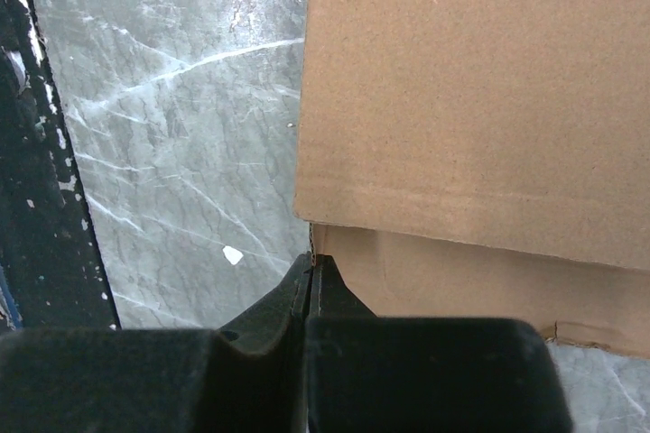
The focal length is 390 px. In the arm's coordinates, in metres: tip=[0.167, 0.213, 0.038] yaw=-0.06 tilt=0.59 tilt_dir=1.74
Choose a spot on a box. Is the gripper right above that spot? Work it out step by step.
Box: pixel (501, 169)
Spot straight below the gripper: (330, 236)
Gap right in the picture ≈ 0.053 m
Gap up in the picture ≈ 0.044 m
Picture right, in the arm's axes = (cos(yaw), sin(yaw)) = (cos(-0.06), sin(-0.06)) = (0.998, -0.060)
Picture up, in the arm's axes = (-sin(yaw), cos(yaw)) = (0.060, 0.998)
Move = gap right * picture right + gap up * picture up = 0.053 * (0.998, -0.060) + 0.044 * (0.060, 0.998) = (0.056, 0.041) m
New position = tip + move = (0.167, 0.213) + (0.056, 0.041) = (0.223, 0.254) m
Length of the move = sqrt(0.056^2 + 0.041^2) = 0.069 m
Lined up (within 0.02 m)? 0.069 >= 0.02, so no
